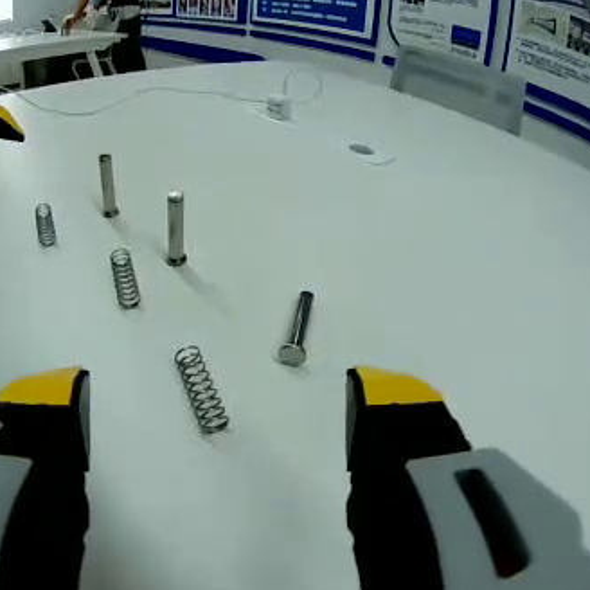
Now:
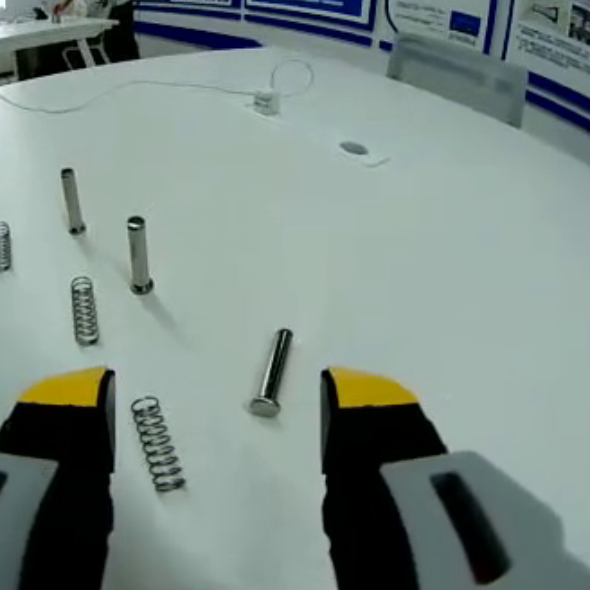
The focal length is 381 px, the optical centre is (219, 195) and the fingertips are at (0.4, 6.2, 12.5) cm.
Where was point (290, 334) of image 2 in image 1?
[310, 296]
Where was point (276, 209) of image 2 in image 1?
[293, 198]
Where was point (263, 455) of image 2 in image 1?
[290, 401]
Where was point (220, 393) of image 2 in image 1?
[252, 345]
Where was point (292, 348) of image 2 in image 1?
[313, 306]
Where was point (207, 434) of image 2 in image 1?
[242, 381]
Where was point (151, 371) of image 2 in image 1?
[189, 329]
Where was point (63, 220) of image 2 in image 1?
[96, 205]
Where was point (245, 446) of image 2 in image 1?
[274, 392]
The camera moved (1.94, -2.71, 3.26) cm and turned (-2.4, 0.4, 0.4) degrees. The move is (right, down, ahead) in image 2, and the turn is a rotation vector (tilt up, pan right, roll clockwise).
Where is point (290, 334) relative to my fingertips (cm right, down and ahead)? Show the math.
Match in image 1: (310, 296)
Lens distortion: small
With the camera's turn undone = (310, 296) rotated by (2.4, -0.4, -0.4) degrees = (307, 278)
Shift in y = 278 − 334 = -56 px
Pixels from centre = 278 − 195 = 83 px
Depth = (focal length × move down − pixels from centre × move ahead) / shift = (381 × (-2.71) − 83 × 3.26) / (-56) = (-1032.51 − 270.58) / (-56) = -1303.09 / (-56) = 23.3 cm
Right of the camera ≈ 4.5 cm
Down from the camera ≈ 9.0 cm
Offset = (right, down, depth) − fingertips = (4.5, 9.0, 23.3) − (0.4, 6.2, 12.5) = (4.1, 2.8, 10.8) cm
Between the fingers? no
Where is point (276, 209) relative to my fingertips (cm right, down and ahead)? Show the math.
Match in image 1: (293, 198)
Lens distortion: small
With the camera's turn undone = (293, 198) rotated by (2.4, -0.4, -0.4) degrees = (290, 182)
Shift in y = 182 − 209 = -27 px
Pixels from centre = 182 − 195 = -13 px
Depth = (focal length × move down − pixels from centre × move ahead) / shift = (381 × (-2.71) − (-13) × 3.26) / (-27) = (-1032.51 − (-42.38)) / (-27) = -990.13 / (-27) = 36.7 cm
Right of the camera = (x − centre x) × depth / focal length = (276 − 219) × 36.7 / 381 = 5.5 cm
Down from the camera = (y − centre y) × depth / focal length = (209 − 195) × 36.7 / 381 = 1.3 cm
Offset = (right, down, depth) − fingertips = (5.5, 1.3, 36.7) − (0.4, 6.2, 12.5) = (5.1, -4.9, 24.2) cm
Between the fingers? no
